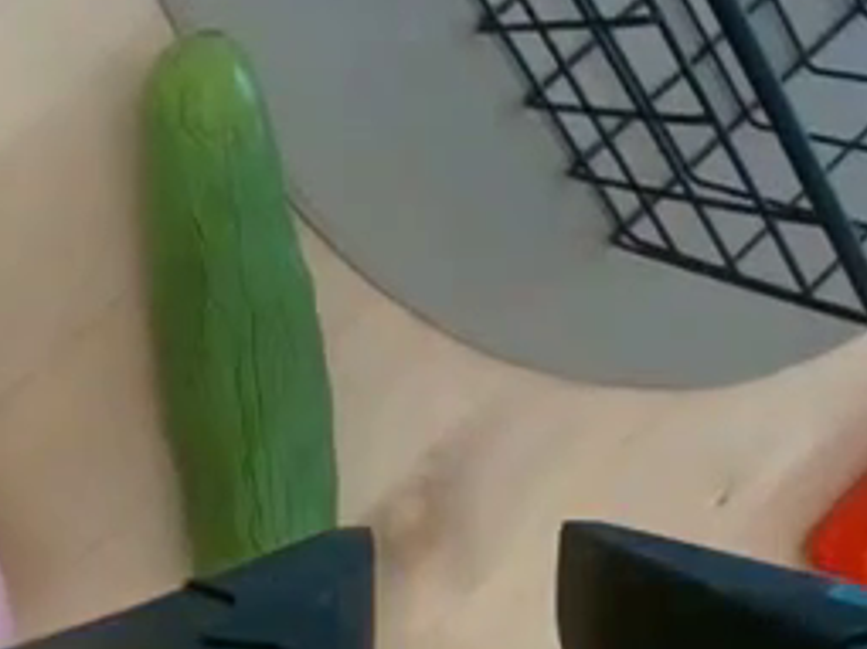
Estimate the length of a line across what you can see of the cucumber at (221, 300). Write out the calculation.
True span ≈ 4.0 cm
Opposite edges: (150, 313), (311, 286)
Span in pixels = √((311 − 150)² + (313 − 286)²) = 163 px
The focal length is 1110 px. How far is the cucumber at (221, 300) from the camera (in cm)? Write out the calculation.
Distance from the camera = focal length × true span ÷ span in pixels = 1110 × 4.0 ÷ 163 = 27.2 cm
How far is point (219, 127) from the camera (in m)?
0.256
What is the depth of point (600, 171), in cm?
34.2
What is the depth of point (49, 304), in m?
0.278
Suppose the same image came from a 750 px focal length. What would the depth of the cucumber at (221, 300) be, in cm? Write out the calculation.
Distance from the camera = focal length × true span ÷ span in pixels = 750 × 4.0 ÷ 163 = 18.4 cm
